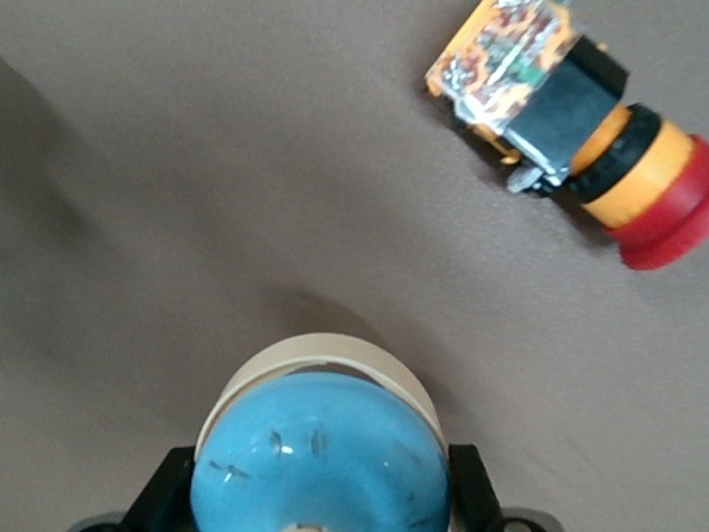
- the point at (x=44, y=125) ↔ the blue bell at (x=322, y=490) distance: 0.128 m
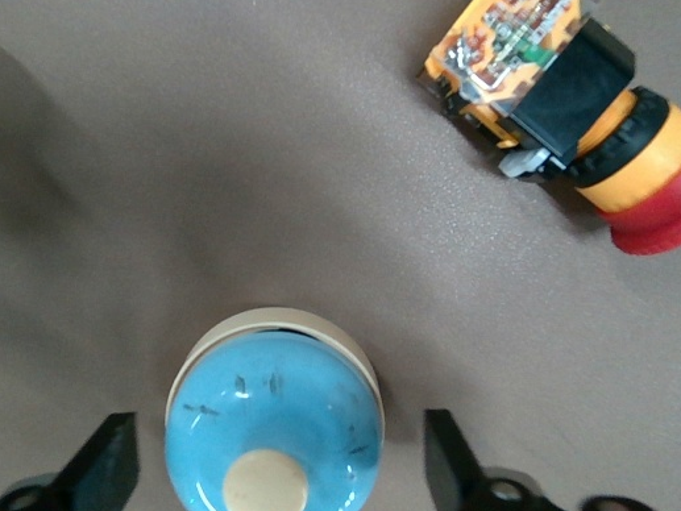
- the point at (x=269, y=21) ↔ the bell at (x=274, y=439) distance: 0.109 m
